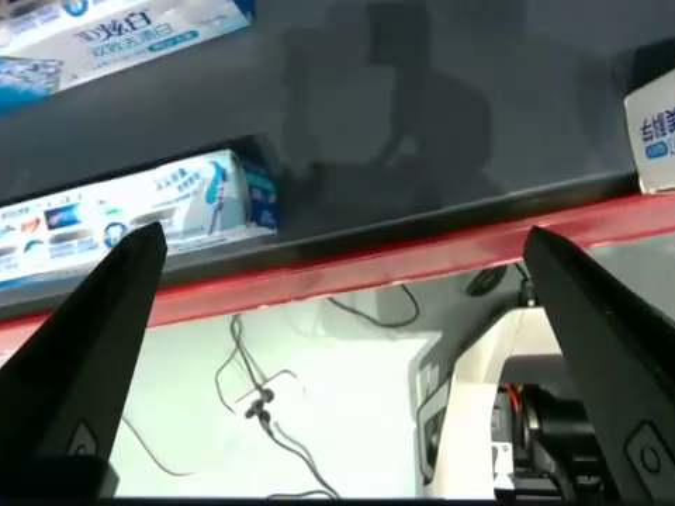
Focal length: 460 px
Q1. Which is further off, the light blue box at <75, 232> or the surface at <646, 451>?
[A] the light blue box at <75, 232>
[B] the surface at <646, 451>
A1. [A] the light blue box at <75, 232>

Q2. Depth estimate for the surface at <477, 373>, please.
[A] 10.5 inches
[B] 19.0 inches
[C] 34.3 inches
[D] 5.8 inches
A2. [C] 34.3 inches

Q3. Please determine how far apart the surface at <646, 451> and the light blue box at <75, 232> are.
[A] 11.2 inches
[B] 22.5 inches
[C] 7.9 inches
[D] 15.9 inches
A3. [C] 7.9 inches

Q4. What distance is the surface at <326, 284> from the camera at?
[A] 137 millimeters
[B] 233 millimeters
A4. [B] 233 millimeters

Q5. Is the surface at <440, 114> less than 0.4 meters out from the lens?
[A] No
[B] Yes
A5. [B] Yes

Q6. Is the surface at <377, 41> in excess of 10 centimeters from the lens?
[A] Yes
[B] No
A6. [A] Yes

